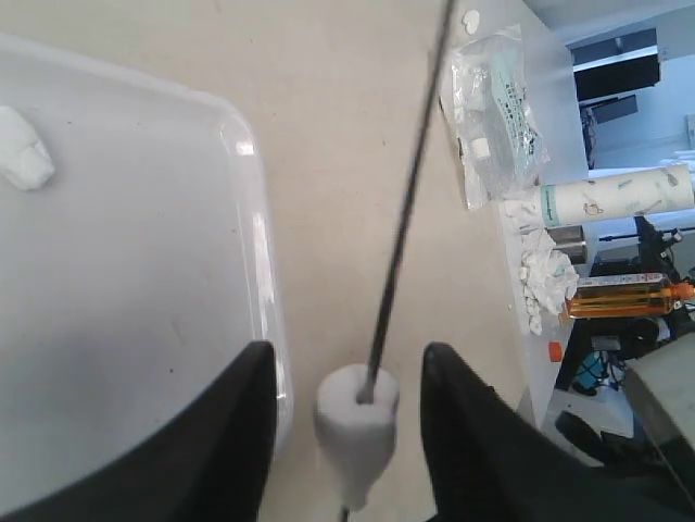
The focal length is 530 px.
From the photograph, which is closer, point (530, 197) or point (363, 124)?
point (363, 124)

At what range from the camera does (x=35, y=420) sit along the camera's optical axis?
0.189 metres

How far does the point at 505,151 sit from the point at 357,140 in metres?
0.348

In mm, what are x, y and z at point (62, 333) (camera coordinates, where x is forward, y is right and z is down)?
(203, -106, 36)

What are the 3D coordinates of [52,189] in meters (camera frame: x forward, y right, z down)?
(0.208, -0.113, -0.018)

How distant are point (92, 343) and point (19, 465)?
48 millimetres

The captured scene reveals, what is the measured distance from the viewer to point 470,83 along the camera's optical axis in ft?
2.215

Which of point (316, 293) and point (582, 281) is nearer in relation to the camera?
point (316, 293)

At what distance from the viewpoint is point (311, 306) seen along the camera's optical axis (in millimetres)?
351

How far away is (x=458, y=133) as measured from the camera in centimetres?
66.2

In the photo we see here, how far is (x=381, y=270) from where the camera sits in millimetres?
450

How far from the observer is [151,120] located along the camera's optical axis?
0.835ft

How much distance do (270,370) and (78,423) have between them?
0.433 ft

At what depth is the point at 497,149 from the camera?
725 millimetres

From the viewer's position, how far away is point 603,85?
5.036 metres

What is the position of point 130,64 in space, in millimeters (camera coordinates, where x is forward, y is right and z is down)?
(255, -102, -81)

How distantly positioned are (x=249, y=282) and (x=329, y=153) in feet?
0.473

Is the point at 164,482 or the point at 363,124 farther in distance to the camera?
the point at 363,124

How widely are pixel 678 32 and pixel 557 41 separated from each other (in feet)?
10.360

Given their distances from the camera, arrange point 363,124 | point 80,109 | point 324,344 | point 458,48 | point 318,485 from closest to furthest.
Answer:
point 80,109
point 318,485
point 324,344
point 363,124
point 458,48

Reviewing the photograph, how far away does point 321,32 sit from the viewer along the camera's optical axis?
1.387ft

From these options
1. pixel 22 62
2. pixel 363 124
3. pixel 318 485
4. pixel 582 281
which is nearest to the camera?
pixel 22 62

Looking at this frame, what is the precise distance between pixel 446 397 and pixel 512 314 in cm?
73.6
